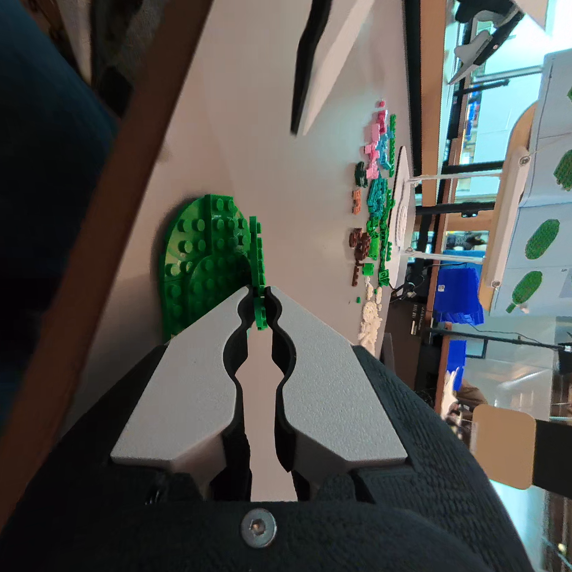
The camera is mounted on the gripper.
What distance separates pixel (x=556, y=124) from the camera, in millimetres? Answer in JSON. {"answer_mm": 465}
i need the depth for pixel (x=233, y=87)
In millimetres, please. Answer in JSON. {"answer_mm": 149}
Is the camera closer to pixel (x=6, y=51) than to pixel (x=48, y=427)? Answer in JSON. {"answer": false}
When you look at this photo, can you tell me which of the two, pixel (x=507, y=379) or pixel (x=108, y=152), is positioned farther away from the camera that took it? Answer in JSON. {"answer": "pixel (x=507, y=379)"}
What depth would a depth sensor at the camera report for pixel (x=348, y=17), in millimetres? Answer in JSON. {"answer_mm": 99}
